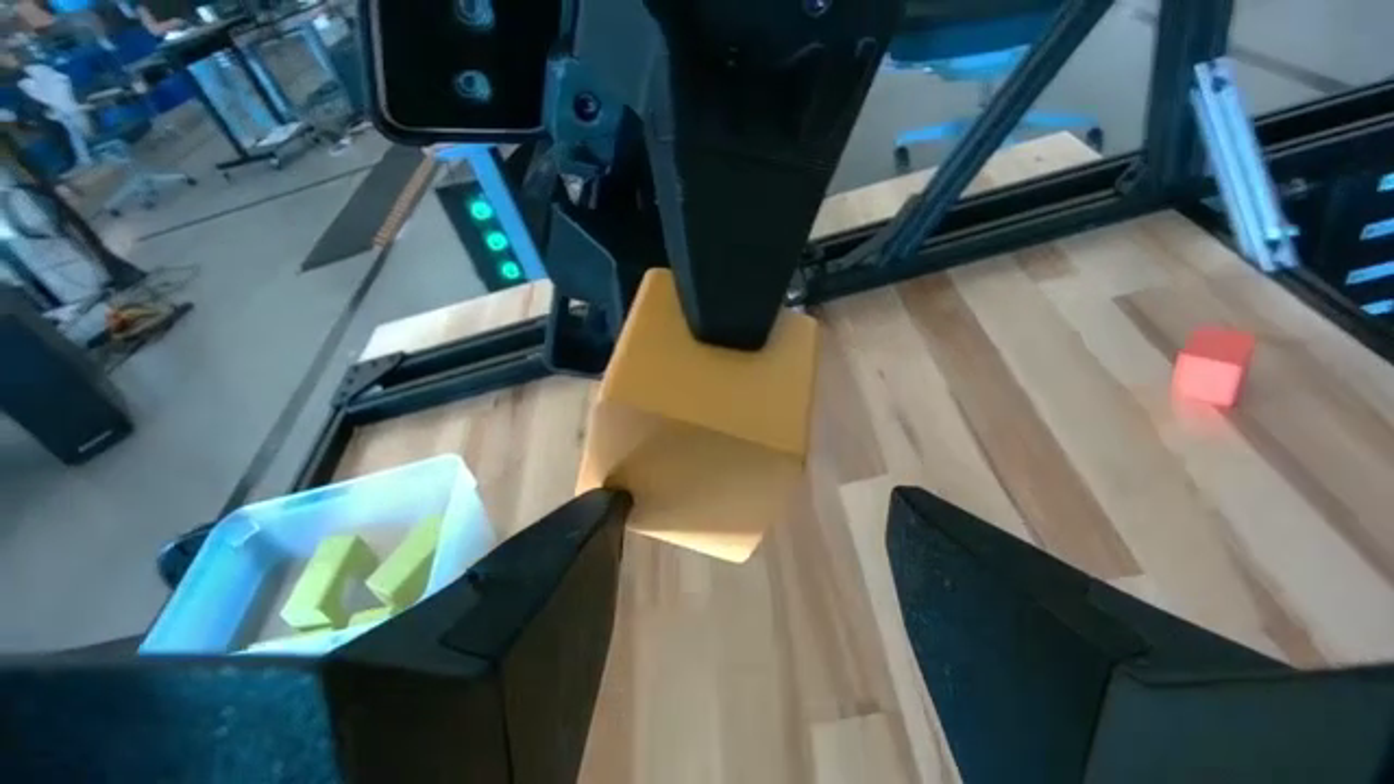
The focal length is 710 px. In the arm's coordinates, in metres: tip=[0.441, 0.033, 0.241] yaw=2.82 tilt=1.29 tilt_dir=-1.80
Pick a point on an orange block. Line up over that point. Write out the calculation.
Orange block: pixel (704, 406)
Where the gripper would land: (767, 521)
Gap right in the image: about -0.004 m
Gap up in the image: about 0.006 m
Image right, in the arm's axes = (cos(yaw), sin(yaw)) = (cos(2.82), sin(2.82)) = (-0.949, 0.316)
Image up, in the arm's axes = (-sin(yaw), cos(yaw)) = (-0.316, -0.949)
Move = gap right * image right + gap up * image up = -0.004 * (-0.949, 0.316) + 0.006 * (-0.316, -0.949) = (0.002, -0.007) m
Goal = tip + move = (0.441, 0.033) + (0.002, -0.007) = (0.443, 0.026) m
Distance to move = sqrt(0.002^2 + (-0.007)^2) = 0.007 m
Lined up before moving (within 0.02 m)? 0.007 < 0.02, so yes
